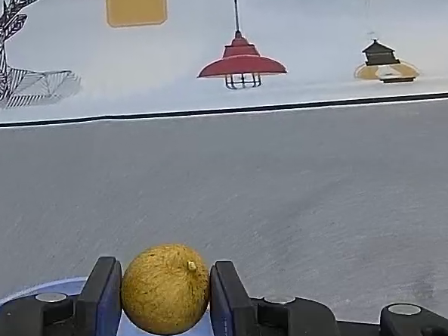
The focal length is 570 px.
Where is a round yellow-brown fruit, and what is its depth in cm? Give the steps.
Pixel: (164, 287)
Endpoints: (165, 244), (165, 335)
Apparent span = 335 − 244 = 91 px
Physical span ≈ 2.2 cm
Depth = focal length × physical span ÷ apparent span = 570 × 2.2 ÷ 91 = 13.8 cm
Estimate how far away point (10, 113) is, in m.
0.510
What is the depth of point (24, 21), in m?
0.569
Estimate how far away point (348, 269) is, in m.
0.335
